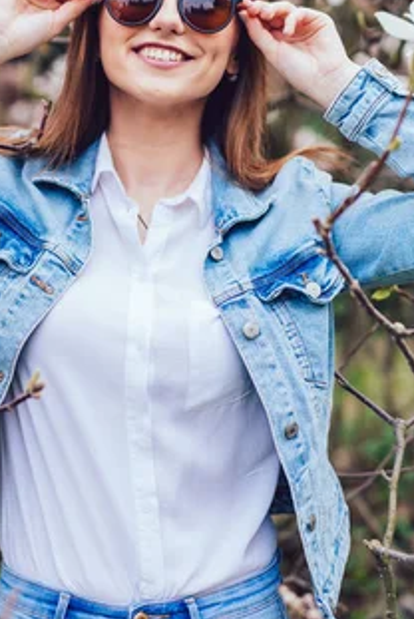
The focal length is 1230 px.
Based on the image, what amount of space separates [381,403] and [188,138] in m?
2.50

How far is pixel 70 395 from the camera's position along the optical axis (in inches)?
74.0

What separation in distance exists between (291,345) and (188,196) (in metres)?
0.29

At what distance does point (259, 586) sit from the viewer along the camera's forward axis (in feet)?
6.52

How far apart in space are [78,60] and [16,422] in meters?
0.61

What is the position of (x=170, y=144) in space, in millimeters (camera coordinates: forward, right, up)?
(2035, -61, 276)

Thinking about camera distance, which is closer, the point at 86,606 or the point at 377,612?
the point at 86,606

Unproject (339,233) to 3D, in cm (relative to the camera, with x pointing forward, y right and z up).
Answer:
(196, 21, 12)

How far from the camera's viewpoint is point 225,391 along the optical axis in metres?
1.92

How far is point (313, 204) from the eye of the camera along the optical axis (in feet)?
6.67

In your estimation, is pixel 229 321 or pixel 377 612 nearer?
pixel 229 321

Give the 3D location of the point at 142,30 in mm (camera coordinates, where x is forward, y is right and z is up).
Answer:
(1886, -101, 434)

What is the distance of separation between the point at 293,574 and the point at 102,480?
116 cm

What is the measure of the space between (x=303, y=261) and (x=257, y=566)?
0.49 metres

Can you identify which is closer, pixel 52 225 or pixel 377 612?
pixel 52 225

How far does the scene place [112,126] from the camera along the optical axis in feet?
6.70

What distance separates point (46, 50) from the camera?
3767 mm

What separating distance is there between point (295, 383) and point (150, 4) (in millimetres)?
629

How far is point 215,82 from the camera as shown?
6.45 ft

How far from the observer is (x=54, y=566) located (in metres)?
1.90

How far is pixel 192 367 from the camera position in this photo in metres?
1.88
